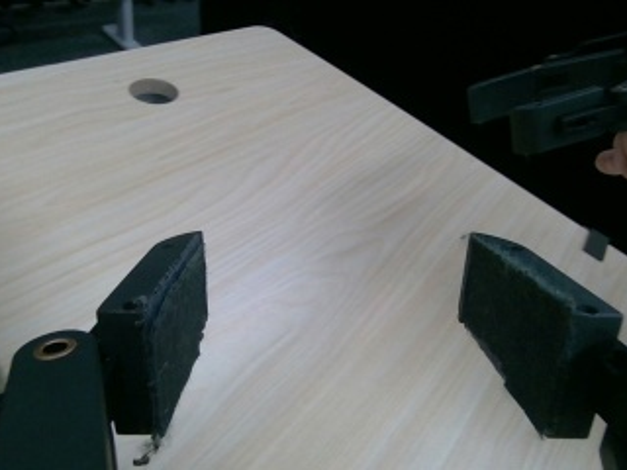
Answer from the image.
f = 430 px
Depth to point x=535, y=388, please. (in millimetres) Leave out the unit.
77
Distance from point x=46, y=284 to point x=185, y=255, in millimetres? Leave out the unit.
233
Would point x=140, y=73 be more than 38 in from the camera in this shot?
no
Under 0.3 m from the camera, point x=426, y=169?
no
